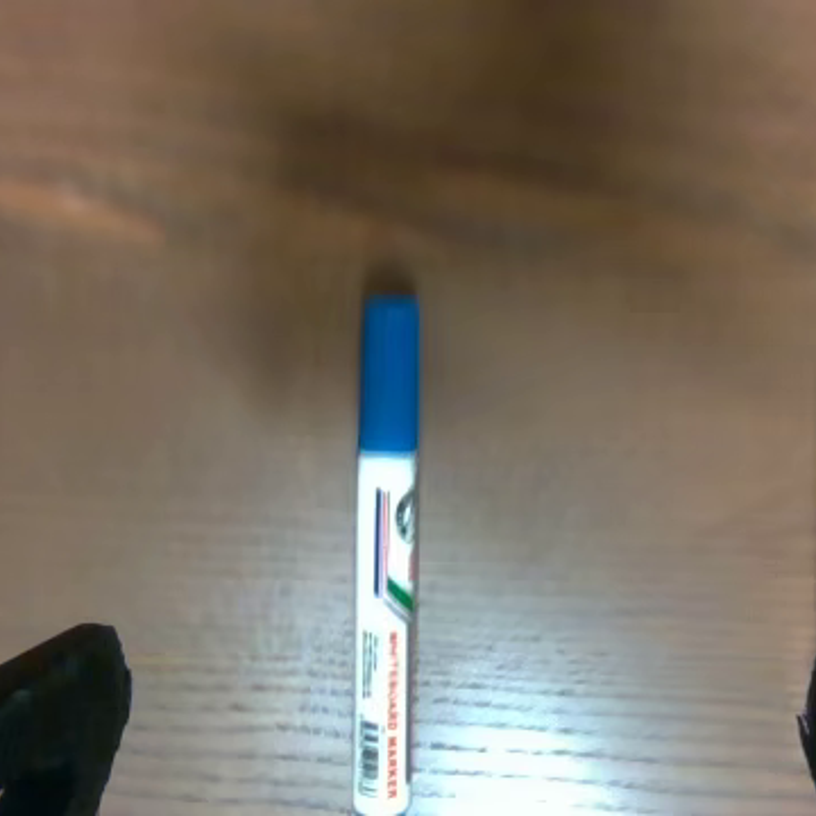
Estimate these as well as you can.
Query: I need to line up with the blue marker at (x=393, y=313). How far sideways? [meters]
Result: 0.016 m left
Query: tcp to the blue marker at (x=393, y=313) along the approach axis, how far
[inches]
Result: 4.1 in
